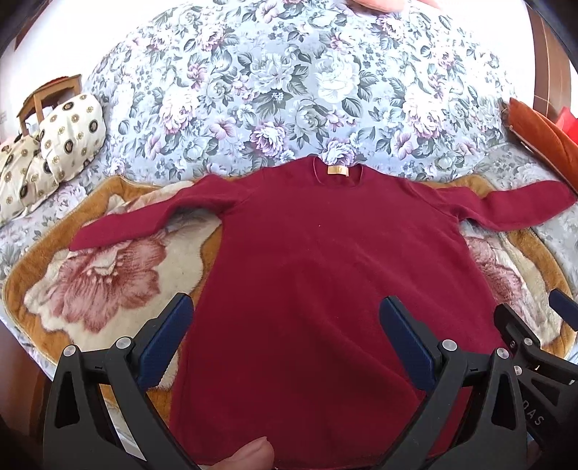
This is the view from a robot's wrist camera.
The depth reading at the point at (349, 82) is 41.2 cm.
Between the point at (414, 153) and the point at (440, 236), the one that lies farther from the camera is the point at (414, 153).
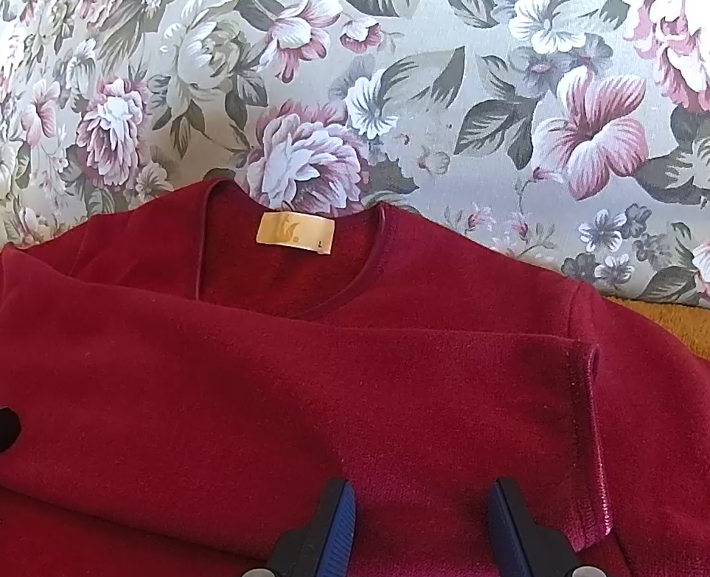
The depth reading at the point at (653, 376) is 13.9 cm.
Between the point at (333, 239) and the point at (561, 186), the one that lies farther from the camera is the point at (333, 239).
